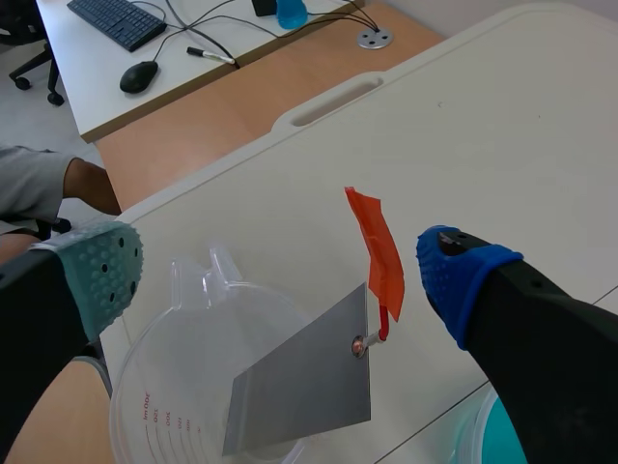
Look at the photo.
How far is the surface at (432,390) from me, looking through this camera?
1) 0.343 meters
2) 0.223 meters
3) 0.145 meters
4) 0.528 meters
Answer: 2) 0.223 meters
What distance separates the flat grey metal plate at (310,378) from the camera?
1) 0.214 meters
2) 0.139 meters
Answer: 2) 0.139 meters
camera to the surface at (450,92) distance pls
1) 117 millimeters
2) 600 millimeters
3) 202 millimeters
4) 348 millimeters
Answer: 4) 348 millimeters
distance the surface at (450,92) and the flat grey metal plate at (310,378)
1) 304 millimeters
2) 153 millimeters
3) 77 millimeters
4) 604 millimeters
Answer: 1) 304 millimeters
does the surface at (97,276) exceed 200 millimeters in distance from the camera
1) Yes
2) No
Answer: 2) No
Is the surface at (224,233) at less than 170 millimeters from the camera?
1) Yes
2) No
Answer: 2) No
